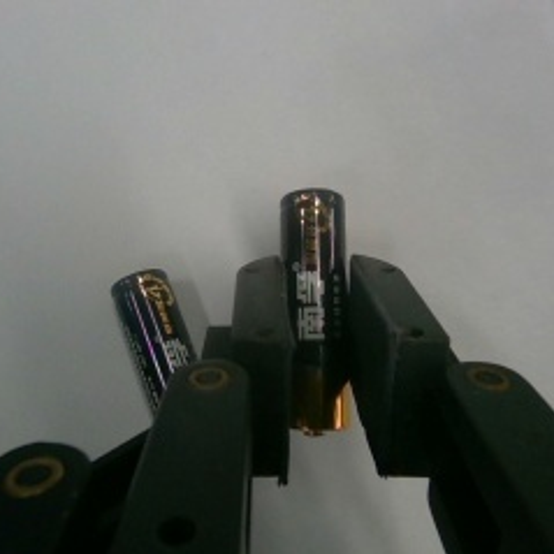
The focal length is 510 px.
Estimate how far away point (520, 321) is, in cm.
12.7
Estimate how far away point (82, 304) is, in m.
0.129
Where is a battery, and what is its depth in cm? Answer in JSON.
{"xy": [151, 318], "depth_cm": 11.3}
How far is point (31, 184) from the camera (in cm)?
13.7
